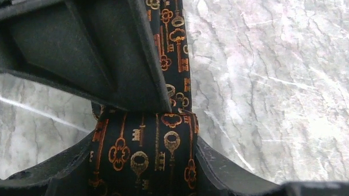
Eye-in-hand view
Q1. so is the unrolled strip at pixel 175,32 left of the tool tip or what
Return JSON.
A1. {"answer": false}

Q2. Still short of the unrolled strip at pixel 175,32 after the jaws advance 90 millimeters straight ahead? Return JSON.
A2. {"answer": false}

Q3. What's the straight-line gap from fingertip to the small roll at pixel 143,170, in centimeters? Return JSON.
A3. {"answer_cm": 4.9}

